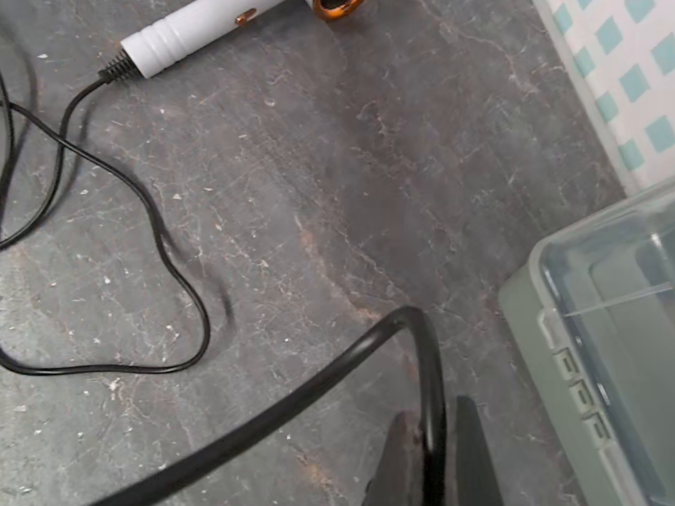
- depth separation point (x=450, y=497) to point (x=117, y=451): 0.300 m
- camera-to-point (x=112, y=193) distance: 0.416 m
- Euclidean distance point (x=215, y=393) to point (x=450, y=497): 0.334 m
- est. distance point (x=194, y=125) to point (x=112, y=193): 0.082 m
